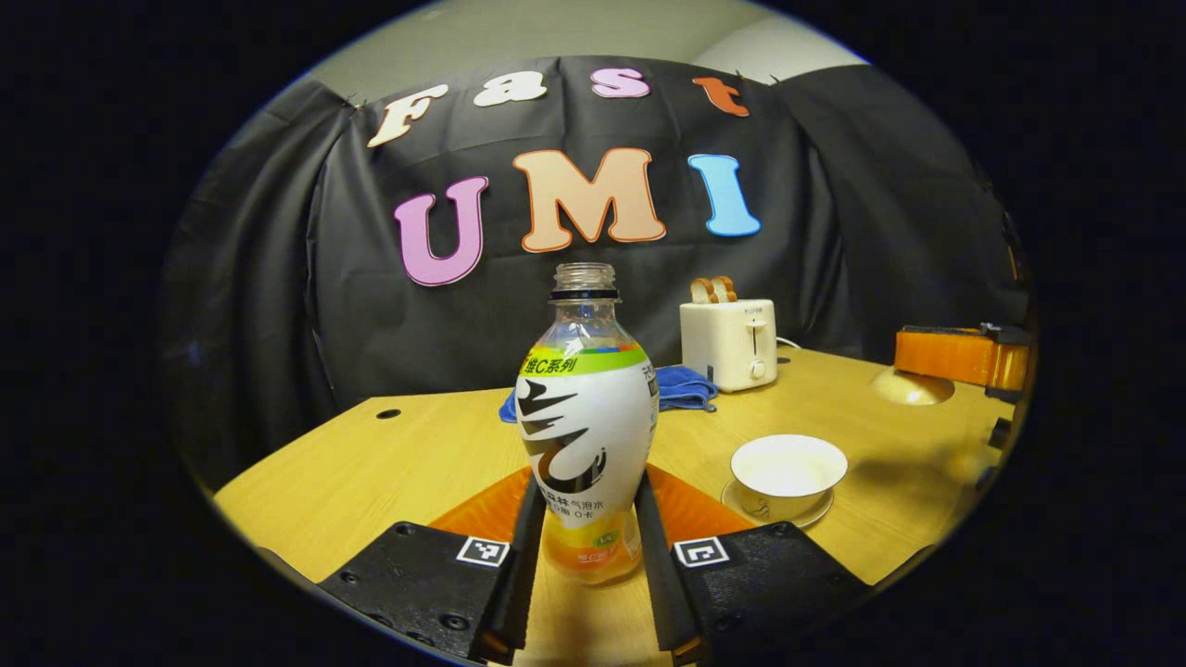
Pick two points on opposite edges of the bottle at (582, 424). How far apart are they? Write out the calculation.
True size ≈ 5.0 cm
Opposite edges: (518, 424), (655, 424)
Size in pixels = 655 − 518 = 137 px
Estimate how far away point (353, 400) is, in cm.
60.1
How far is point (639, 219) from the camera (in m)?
0.67
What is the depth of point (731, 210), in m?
0.68
